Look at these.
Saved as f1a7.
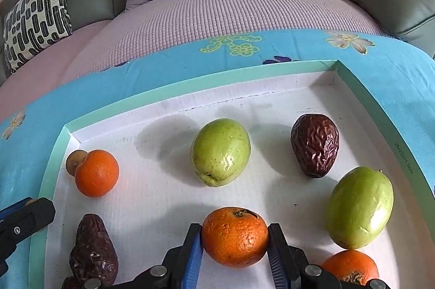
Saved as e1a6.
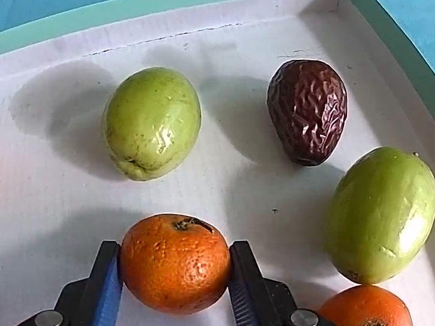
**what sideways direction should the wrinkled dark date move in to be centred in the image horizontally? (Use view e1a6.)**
left

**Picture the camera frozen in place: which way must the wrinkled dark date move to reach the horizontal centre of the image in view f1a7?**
left

